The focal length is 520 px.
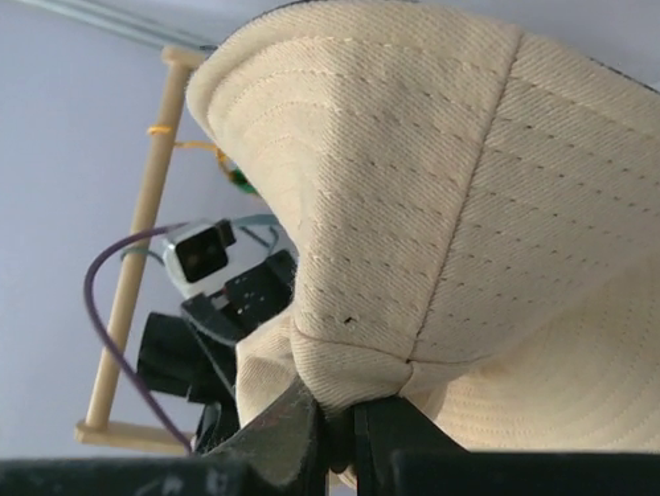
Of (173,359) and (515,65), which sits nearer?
(515,65)

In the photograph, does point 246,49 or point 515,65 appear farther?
point 246,49

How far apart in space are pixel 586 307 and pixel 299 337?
0.230 ft

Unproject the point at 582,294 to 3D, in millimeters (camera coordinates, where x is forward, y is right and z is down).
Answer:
(100, 51, 9)

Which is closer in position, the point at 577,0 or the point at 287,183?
the point at 287,183

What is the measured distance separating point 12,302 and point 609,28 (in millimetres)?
897

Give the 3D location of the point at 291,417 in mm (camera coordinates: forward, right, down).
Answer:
(85, -6, 28)

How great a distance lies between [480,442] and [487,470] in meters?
0.120

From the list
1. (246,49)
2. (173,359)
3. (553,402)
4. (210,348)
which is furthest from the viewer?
(173,359)

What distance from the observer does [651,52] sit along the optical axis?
53.9cm

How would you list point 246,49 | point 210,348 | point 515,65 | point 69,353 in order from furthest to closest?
1. point 69,353
2. point 210,348
3. point 246,49
4. point 515,65

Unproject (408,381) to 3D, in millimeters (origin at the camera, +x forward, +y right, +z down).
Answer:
(96, 15, 25)

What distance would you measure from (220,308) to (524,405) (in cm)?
31.2

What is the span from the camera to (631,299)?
11.4cm

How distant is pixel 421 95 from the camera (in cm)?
8.0

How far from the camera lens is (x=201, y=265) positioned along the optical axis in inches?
17.33

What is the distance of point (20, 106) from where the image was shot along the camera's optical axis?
0.834m

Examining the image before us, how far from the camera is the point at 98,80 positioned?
2.806 ft

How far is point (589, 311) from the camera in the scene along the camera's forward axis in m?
0.118

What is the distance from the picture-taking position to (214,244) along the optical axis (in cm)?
44.5

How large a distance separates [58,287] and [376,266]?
87.4 centimetres

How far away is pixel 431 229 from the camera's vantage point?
0.087 metres

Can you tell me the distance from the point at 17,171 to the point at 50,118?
9.7 centimetres
